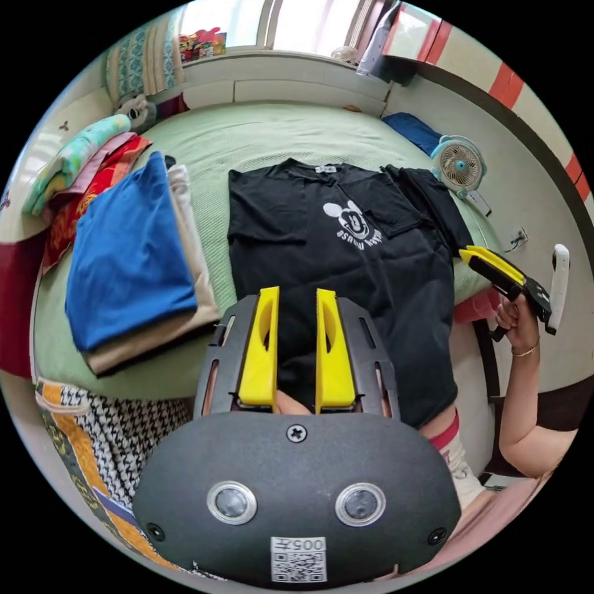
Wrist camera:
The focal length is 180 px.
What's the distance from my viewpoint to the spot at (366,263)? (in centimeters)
30.1 cm
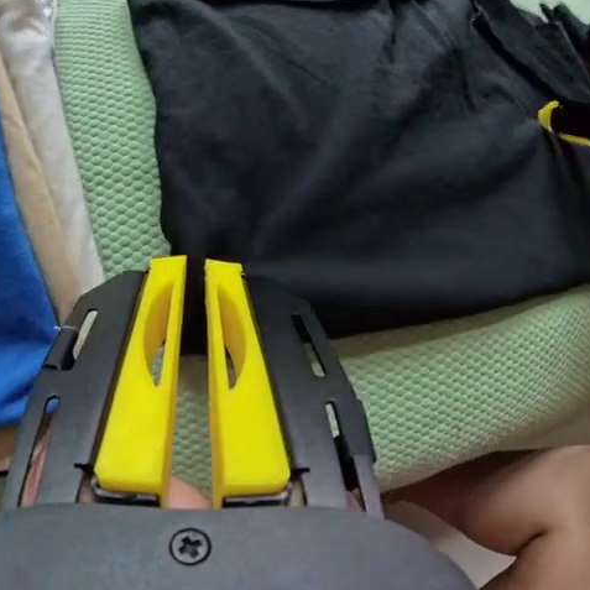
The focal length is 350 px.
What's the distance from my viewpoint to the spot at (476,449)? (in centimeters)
21.5 cm
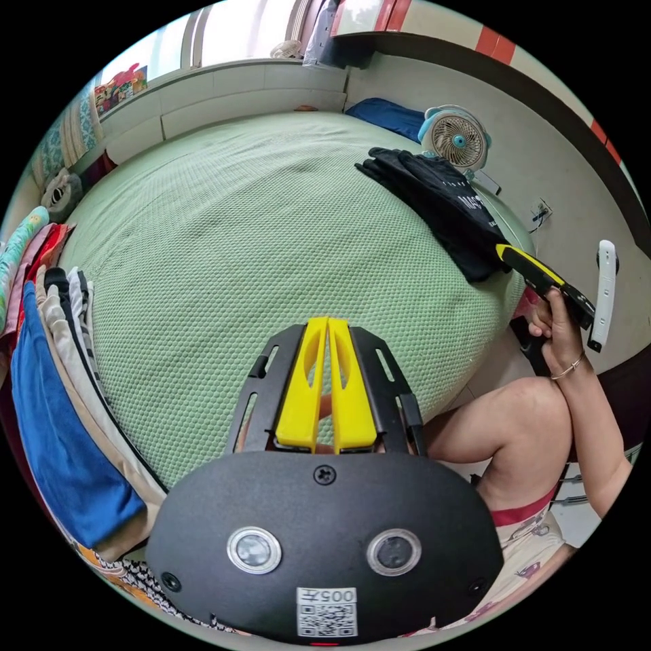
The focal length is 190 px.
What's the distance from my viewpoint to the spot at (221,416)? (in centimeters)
14.9 cm
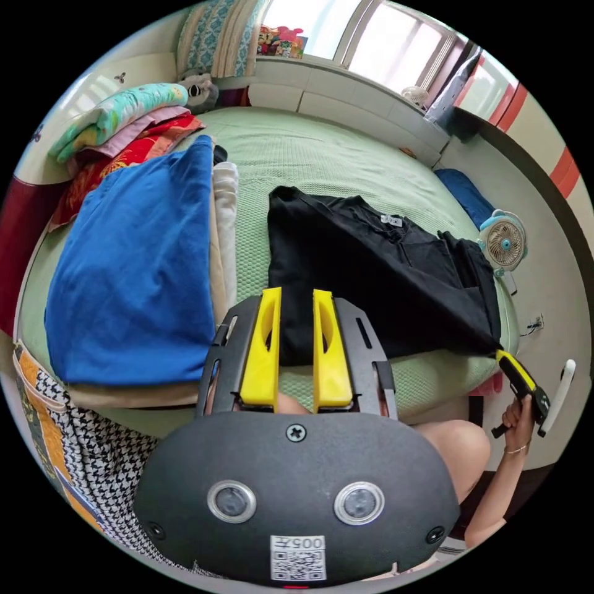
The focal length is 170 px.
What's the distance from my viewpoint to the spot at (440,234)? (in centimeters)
38.9 cm
